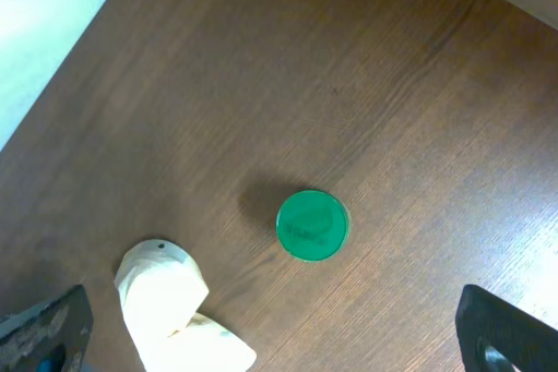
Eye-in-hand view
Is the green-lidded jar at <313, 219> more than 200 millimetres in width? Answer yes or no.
no
